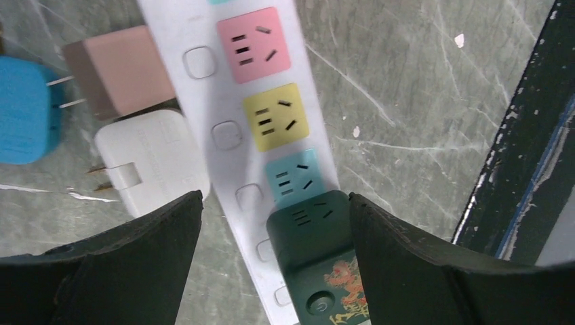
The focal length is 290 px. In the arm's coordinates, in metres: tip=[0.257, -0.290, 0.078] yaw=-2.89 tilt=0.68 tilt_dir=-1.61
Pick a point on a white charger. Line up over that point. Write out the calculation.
White charger: at (153, 162)
Spot straight below the gripper: (263, 178)
Offset right in the picture ≈ -0.064 m
Offset up in the picture ≈ 0.011 m
Picture right, in the arm's axes = (cos(yaw), sin(yaw)) = (cos(-2.89), sin(-2.89)) = (-0.969, -0.249)
Picture up, in the arm's axes = (-sin(yaw), cos(yaw)) = (0.249, -0.969)
Move = offset right · picture right + offset up · picture up = -0.064 · (-0.969, -0.249) + 0.011 · (0.249, -0.969) = (0.065, 0.005) m
Goal = tip + move = (0.257, -0.290) + (0.065, 0.005) = (0.322, -0.285) m
Distance to move = √(0.065² + 0.005²) = 0.065 m
Lined up before the move (within 0.02 m)? 0.065 ≥ 0.02, so no
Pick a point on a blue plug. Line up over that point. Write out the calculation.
Blue plug: at (24, 108)
Spot straight below the gripper: (263, 178)
Offset right in the picture ≈ -0.128 m
Offset up in the picture ≈ 0.043 m
Picture right, in the arm's axes = (cos(yaw), sin(yaw)) = (cos(-2.89), sin(-2.89)) = (-0.969, -0.249)
Picture up, in the arm's axes = (-sin(yaw), cos(yaw)) = (0.249, -0.969)
Move = offset right · picture right + offset up · picture up = -0.128 · (-0.969, -0.249) + 0.043 · (0.249, -0.969) = (0.135, -0.010) m
Goal = tip + move = (0.257, -0.290) + (0.135, -0.010) = (0.392, -0.300) m
Distance to move = √(0.135² + (-0.010)²) = 0.135 m
Lined up before the move (within 0.02 m)? 0.135 ≥ 0.02, so no
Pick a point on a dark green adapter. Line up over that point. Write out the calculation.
Dark green adapter: at (319, 250)
Spot straight below the gripper: (263, 178)
Offset right in the picture ≈ 0.021 m
Offset up in the picture ≈ -0.024 m
Picture right, in the arm's axes = (cos(yaw), sin(yaw)) = (cos(-2.89), sin(-2.89)) = (-0.969, -0.249)
Picture up, in the arm's axes = (-sin(yaw), cos(yaw)) = (0.249, -0.969)
Move = offset right · picture right + offset up · picture up = 0.021 · (-0.969, -0.249) + (-0.024) · (0.249, -0.969) = (-0.026, 0.018) m
Goal = tip + move = (0.257, -0.290) + (-0.026, 0.018) = (0.231, -0.272) m
Distance to move = √((-0.026)² + 0.018²) = 0.032 m
Lined up before the move (within 0.02 m)? 0.032 ≥ 0.02, so no
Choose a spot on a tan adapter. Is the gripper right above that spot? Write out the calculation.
Tan adapter: at (119, 71)
Spot straight below the gripper: (263, 178)
Offset right in the picture ≈ -0.075 m
Offset up in the picture ≈ 0.063 m
Picture right, in the arm's axes = (cos(yaw), sin(yaw)) = (cos(-2.89), sin(-2.89)) = (-0.969, -0.249)
Picture up, in the arm's axes = (-sin(yaw), cos(yaw)) = (0.249, -0.969)
Move = offset right · picture right + offset up · picture up = -0.075 · (-0.969, -0.249) + 0.063 · (0.249, -0.969) = (0.088, -0.042) m
Goal = tip + move = (0.257, -0.290) + (0.088, -0.042) = (0.345, -0.332) m
Distance to move = √(0.088² + (-0.042)²) = 0.098 m
Lined up (within 0.02 m)? 0.098 ≥ 0.02, so no
